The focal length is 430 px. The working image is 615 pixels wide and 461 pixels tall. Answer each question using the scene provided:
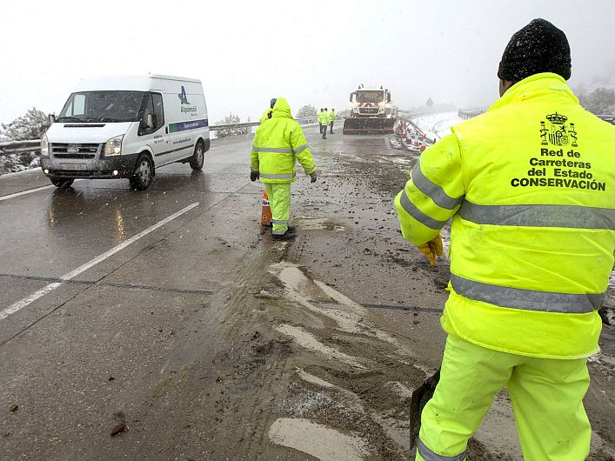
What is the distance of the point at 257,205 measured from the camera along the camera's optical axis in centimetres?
835

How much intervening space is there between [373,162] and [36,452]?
1322 centimetres

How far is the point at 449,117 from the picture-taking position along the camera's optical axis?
4783 centimetres

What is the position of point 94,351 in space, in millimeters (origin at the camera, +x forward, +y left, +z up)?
(3468, 1698, -967)

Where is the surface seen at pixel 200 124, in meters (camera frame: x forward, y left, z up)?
(12.49, 3.08, 3.04)

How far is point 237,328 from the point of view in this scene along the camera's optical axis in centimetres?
379

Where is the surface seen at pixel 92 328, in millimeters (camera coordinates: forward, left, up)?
(3824, 1888, -860)

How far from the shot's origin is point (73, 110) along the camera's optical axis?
9624mm

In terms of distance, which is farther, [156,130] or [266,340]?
[156,130]

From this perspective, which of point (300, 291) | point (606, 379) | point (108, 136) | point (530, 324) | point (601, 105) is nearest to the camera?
point (530, 324)

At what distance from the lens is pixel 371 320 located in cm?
397

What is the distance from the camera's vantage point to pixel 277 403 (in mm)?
2864

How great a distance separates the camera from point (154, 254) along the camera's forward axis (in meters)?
5.64

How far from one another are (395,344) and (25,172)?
1238 cm

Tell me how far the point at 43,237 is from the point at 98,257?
1449 mm

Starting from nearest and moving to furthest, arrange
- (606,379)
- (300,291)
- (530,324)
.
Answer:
(530,324) → (606,379) → (300,291)

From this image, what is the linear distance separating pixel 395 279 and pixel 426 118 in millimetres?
52259

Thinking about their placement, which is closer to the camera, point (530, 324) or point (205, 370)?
point (530, 324)

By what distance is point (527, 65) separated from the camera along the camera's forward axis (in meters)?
1.77

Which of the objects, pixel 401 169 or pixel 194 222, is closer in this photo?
pixel 194 222

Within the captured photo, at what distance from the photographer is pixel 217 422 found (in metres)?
2.69

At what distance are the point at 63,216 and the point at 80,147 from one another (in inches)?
77.4

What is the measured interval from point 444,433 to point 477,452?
0.96m
